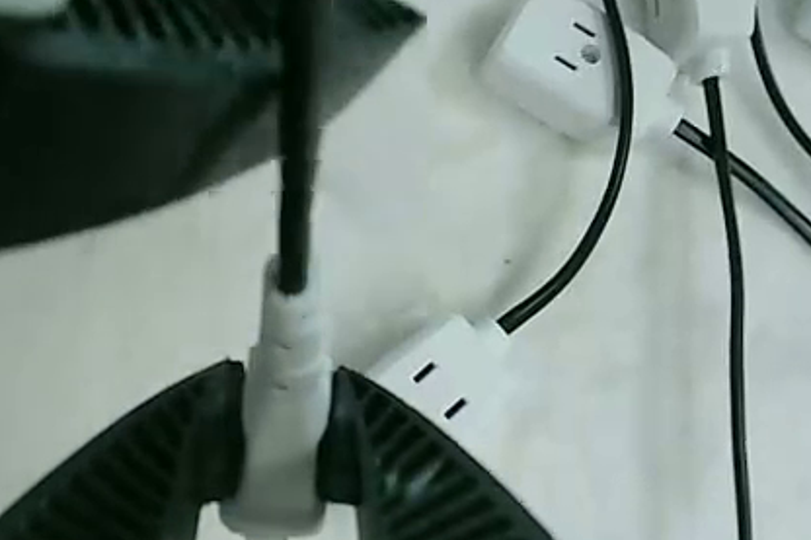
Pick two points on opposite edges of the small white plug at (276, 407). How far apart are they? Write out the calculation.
Real span: about 1.2 cm
Opposite edges: (242, 401), (328, 418)
Span in the image = sqrt((328 - 242)^2 + (418 - 401)^2) = 88 px
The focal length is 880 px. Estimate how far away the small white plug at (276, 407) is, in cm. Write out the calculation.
Depth = focal length * real span / span in the image = 880 * 1.2 / 88 = 12.0 cm
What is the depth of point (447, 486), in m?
0.103
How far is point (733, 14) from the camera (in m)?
0.245
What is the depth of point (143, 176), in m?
0.076
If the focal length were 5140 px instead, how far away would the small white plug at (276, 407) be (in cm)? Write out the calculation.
Depth = focal length * real span / span in the image = 5140 * 1.2 / 88 = 70.1 cm
